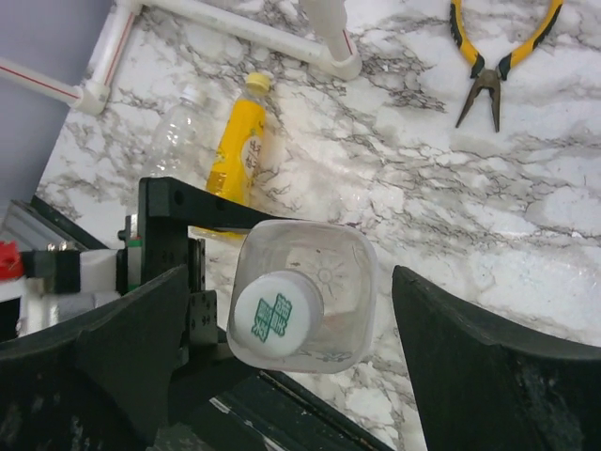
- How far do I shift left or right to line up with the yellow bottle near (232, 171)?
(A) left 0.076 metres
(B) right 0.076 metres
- A
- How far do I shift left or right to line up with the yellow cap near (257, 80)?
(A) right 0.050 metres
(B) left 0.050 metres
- B
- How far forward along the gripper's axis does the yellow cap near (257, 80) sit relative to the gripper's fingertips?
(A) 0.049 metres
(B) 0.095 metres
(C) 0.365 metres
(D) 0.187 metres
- C
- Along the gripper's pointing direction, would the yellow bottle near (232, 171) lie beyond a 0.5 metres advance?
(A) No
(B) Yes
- A
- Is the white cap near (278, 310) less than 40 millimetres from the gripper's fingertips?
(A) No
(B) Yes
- B
